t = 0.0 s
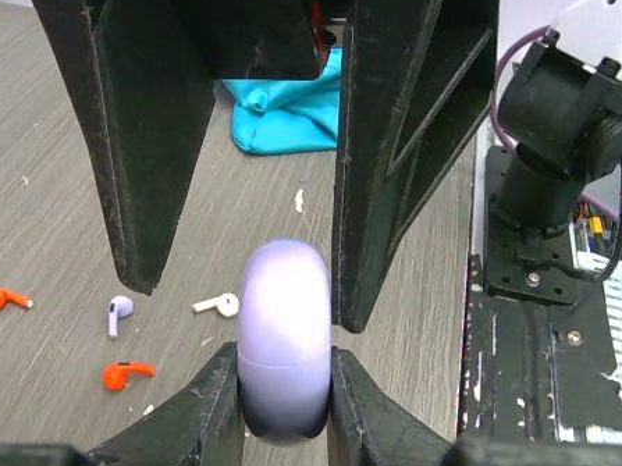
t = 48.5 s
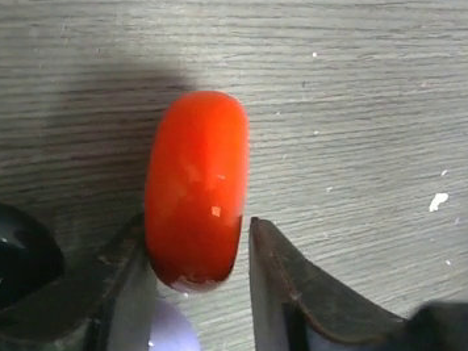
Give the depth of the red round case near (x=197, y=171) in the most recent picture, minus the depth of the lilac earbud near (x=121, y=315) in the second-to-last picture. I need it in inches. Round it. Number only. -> -11
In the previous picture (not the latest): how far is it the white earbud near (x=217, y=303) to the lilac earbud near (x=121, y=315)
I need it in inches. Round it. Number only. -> 3
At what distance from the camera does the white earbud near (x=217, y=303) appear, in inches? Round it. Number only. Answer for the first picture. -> 16
